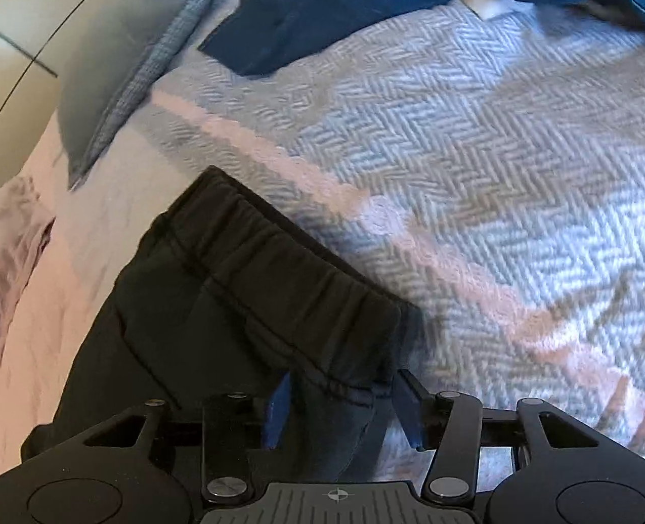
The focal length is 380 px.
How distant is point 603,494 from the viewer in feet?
0.14

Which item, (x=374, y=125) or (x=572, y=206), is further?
(x=374, y=125)

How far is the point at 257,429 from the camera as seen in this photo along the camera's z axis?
8.4 cm

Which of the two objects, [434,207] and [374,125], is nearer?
[434,207]

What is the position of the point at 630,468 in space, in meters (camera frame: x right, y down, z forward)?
(0.059, 0.039, 0.046)

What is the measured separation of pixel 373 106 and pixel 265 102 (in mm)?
118

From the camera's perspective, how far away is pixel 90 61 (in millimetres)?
453

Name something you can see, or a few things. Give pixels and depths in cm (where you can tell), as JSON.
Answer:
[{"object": "elastic waistband", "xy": [257, 251]}, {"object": "grey-blue pillow", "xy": [126, 48], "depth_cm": 43.8}, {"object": "herringbone weave", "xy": [515, 165], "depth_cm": 17.6}]

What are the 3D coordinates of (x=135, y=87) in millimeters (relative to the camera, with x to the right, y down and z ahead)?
(-277, -261, 466)

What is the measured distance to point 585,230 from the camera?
144 millimetres

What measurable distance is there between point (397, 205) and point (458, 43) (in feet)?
0.47

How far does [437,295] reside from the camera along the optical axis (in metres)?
0.17

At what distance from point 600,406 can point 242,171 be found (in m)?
0.28

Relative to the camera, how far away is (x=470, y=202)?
0.18 m

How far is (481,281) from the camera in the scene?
0.16m

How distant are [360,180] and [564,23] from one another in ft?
0.66

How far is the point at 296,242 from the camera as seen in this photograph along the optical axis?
18.0 centimetres

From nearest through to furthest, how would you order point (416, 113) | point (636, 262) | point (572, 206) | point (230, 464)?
1. point (230, 464)
2. point (636, 262)
3. point (572, 206)
4. point (416, 113)
